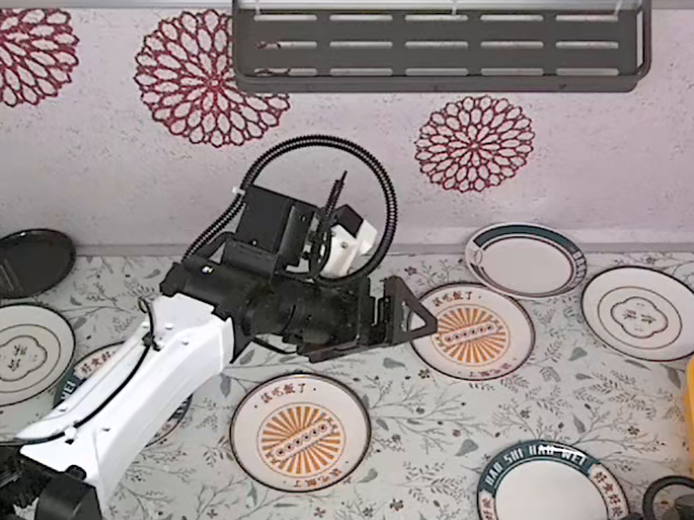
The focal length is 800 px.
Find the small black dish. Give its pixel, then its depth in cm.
(27, 263), 121.6 cm
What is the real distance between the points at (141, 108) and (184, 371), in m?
0.64
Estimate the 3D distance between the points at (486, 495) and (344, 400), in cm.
21.7
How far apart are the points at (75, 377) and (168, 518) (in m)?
0.25
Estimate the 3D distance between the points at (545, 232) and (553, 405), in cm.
32.3
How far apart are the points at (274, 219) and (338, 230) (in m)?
0.12
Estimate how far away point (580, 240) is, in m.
1.28
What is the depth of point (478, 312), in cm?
116.5
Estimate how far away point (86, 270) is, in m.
1.23
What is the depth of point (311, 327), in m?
0.74
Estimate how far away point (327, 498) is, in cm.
97.9
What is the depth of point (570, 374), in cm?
110.4
